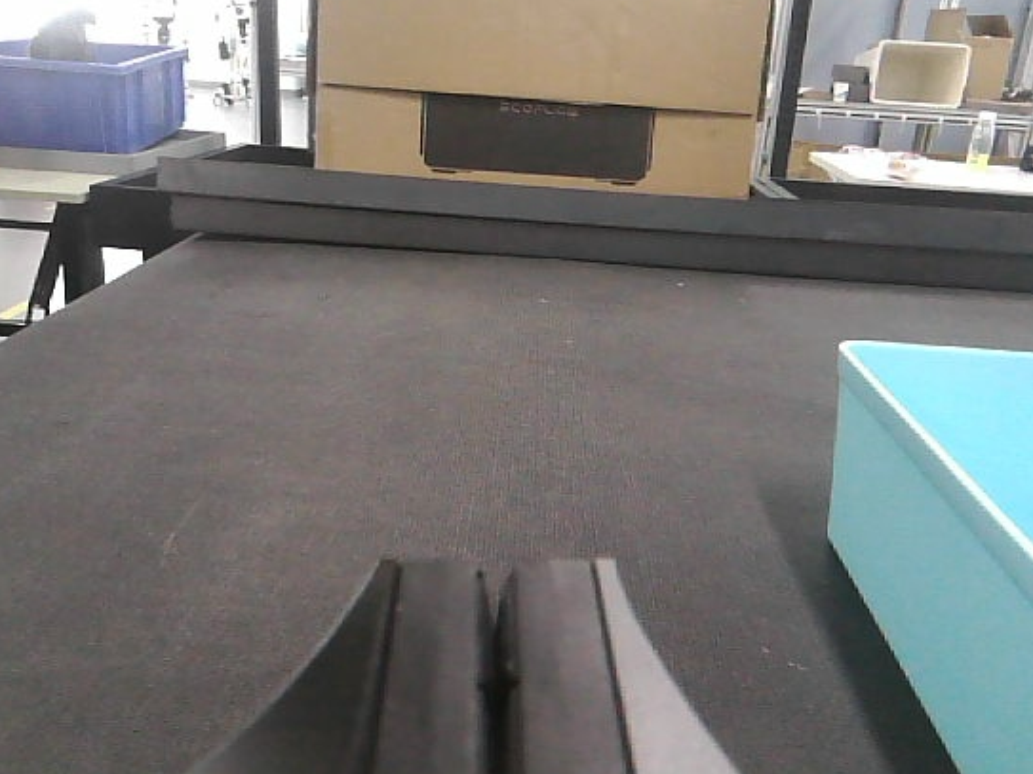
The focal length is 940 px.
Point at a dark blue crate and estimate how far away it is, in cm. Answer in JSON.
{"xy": [63, 96], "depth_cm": 152.3}
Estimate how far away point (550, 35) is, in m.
0.96
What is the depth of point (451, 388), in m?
0.64
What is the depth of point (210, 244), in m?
1.00
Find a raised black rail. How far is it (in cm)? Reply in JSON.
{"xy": [613, 225], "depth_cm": 99.0}
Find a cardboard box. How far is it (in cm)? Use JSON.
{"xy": [537, 73], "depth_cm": 96.7}
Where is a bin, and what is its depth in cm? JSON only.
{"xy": [994, 569], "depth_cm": 29.5}
